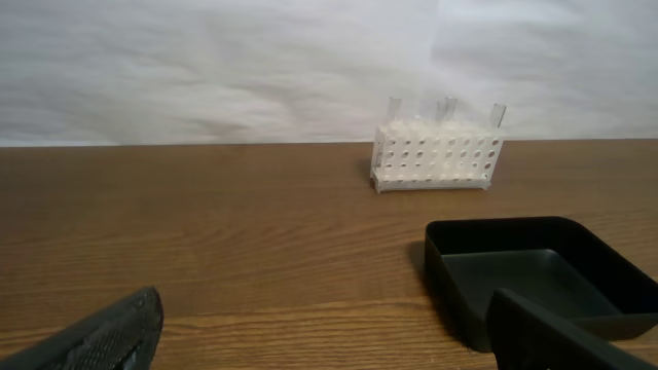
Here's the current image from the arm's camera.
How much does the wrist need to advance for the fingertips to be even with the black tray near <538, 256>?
That'd be 24.2 cm.
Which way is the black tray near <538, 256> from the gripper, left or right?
Right, as far as I can tell.
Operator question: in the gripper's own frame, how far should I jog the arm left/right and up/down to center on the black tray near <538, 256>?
Go 24.2 cm right and 16.7 cm down.
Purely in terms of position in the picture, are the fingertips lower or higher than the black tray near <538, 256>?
The fingertips are lower in the picture.
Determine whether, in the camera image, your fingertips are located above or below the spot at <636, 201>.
In the camera image, the fingertips are below the spot at <636, 201>.
